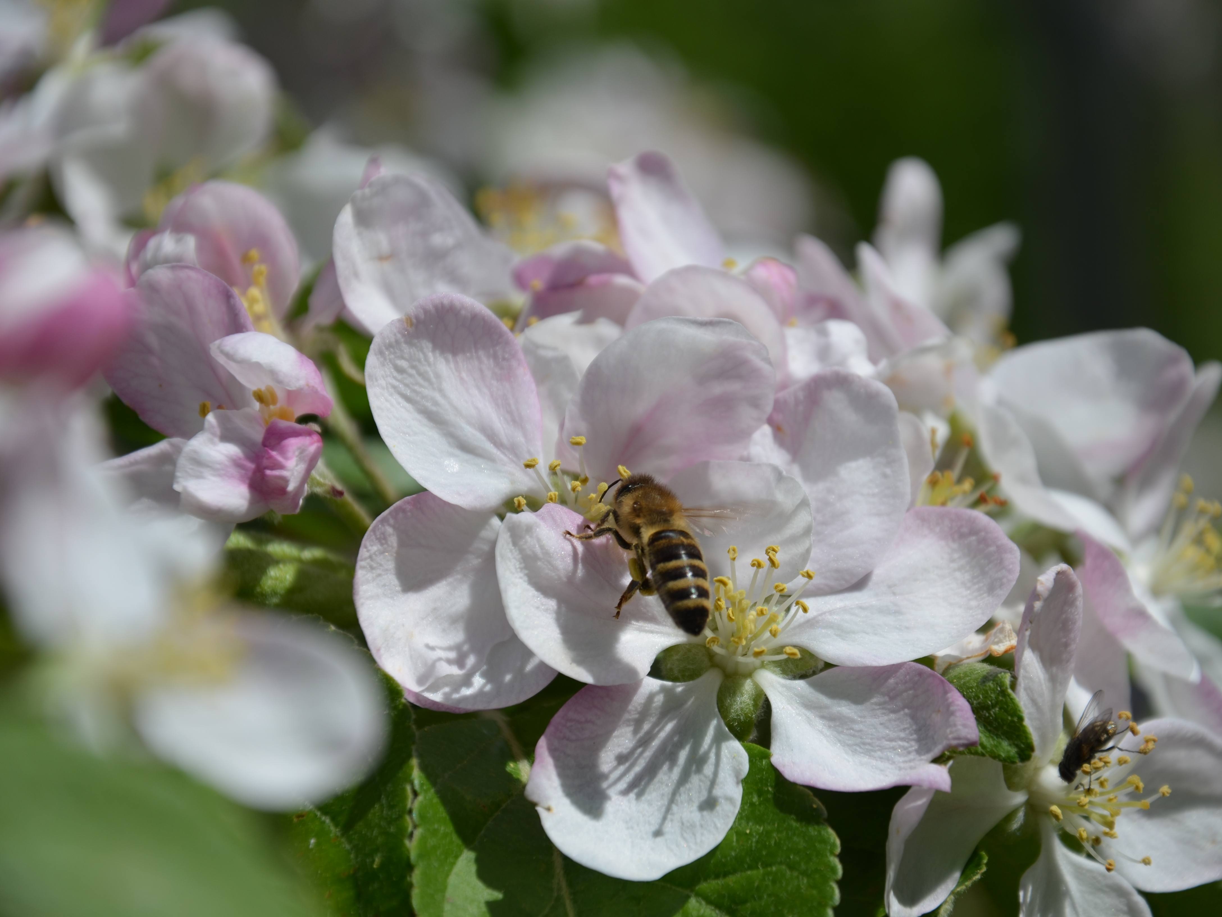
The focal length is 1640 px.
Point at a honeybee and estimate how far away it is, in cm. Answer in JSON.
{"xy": [658, 549], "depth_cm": 12.6}
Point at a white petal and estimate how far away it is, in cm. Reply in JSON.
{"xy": [273, 716], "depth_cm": 9.8}
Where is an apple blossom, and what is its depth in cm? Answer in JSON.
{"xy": [218, 398], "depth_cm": 13.0}
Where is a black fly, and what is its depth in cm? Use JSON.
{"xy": [1088, 737], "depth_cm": 13.0}
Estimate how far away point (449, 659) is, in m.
0.123
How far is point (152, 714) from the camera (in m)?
0.096
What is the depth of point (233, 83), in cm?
17.1
